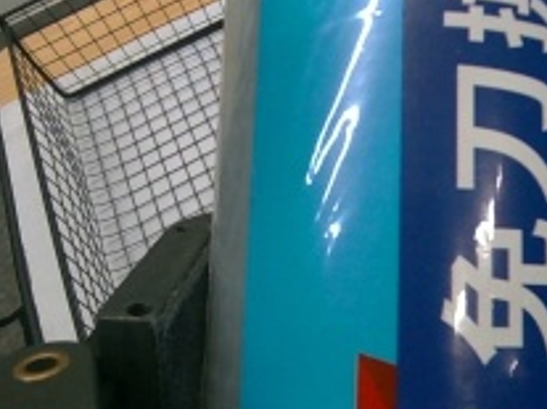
Query: Report the depth value at the blue box at <416, 217>. In centimetres, please. Return JSON.
Result: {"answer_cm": 6.4}
Query: Give me the direct distance from the blue box at <416, 217> to the basket at <109, 125>. In centimetres, please. Return JSON.
Result: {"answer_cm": 38.3}
Query: Estimate the camera's range to the basket at <109, 125>. In centimetres, please. Return JSON.
Result: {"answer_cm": 41.9}
Query: What distance separates the spot at <22, 80> from the camera, in centimetres? Return JSON.
Result: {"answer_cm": 37.1}
Query: the depth at the spot at <500, 315>, in centimetres? Return JSON.
Result: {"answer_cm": 6.2}
Query: The spot at <453, 349> is how far from the spot at <107, 254>, in centimetres? Return JSON.
Result: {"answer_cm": 32.6}
